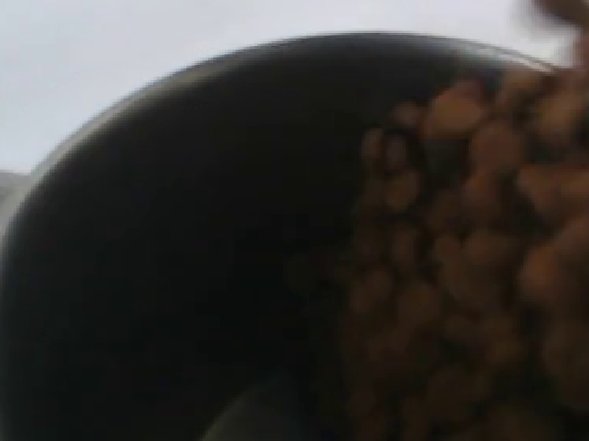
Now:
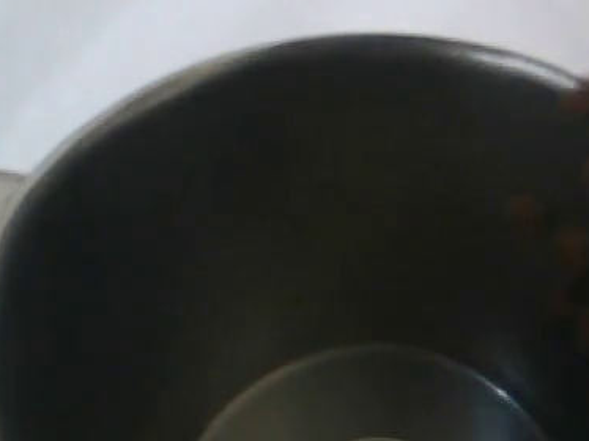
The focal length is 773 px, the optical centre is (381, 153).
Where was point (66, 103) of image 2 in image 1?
out of view
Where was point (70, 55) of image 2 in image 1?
out of view
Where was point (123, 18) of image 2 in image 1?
out of view
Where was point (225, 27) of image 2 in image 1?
out of view
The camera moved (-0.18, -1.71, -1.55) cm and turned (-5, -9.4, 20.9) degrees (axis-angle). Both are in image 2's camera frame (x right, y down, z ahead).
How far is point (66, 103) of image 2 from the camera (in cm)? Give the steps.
Match in image 1: out of view, so can't triangulate
Estimated depth ≈ 46.4 cm
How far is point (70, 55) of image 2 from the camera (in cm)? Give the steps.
Match in image 1: out of view, so can't triangulate
Estimated depth ≈ 47.1 cm
